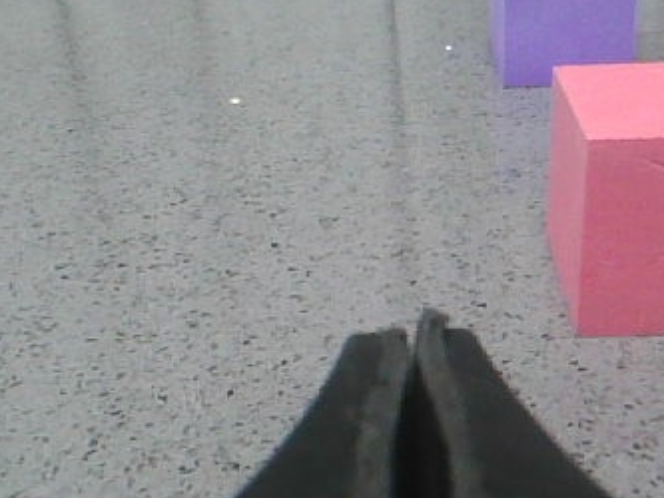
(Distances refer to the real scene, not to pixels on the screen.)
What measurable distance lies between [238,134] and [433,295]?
0.518 ft

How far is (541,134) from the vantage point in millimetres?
398

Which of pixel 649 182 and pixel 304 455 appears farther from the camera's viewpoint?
pixel 649 182

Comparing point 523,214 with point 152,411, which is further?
point 523,214

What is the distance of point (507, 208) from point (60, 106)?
0.231 metres

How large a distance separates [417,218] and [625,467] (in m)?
0.136

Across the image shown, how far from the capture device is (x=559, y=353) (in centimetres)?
26.4

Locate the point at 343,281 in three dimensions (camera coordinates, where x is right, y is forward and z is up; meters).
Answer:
(0.004, 0.305, -0.010)

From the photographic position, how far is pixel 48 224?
35.5 centimetres

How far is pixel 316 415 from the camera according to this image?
9.9 centimetres

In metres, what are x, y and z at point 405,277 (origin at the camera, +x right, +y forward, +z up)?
(0.023, 0.304, -0.009)

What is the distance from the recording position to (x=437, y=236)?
12.88 inches

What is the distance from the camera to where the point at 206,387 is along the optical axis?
0.263 meters

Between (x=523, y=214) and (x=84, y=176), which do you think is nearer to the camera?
(x=523, y=214)

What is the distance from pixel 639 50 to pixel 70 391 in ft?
1.122

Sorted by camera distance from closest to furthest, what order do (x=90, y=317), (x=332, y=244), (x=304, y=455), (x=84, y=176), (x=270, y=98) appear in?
(x=304, y=455) < (x=90, y=317) < (x=332, y=244) < (x=84, y=176) < (x=270, y=98)

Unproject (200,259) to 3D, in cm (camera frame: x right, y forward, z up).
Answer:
(-4.3, 32.4, -0.3)

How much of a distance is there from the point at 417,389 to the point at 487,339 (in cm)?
17.4

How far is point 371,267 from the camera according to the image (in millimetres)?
312

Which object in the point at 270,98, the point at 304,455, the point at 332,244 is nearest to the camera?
the point at 304,455

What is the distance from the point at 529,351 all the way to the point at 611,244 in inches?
1.46

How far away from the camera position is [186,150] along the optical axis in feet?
1.339

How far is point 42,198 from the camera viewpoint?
1.233 ft
